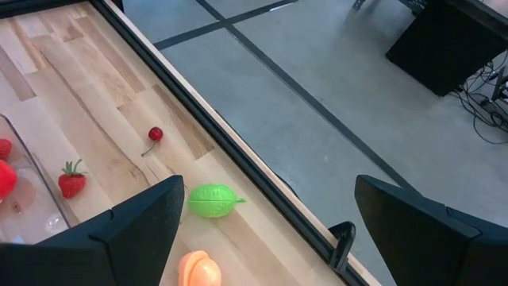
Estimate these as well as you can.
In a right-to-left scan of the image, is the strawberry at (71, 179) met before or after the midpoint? after
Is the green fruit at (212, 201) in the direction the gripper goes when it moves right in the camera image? no
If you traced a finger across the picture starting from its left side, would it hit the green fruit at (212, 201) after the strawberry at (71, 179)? yes
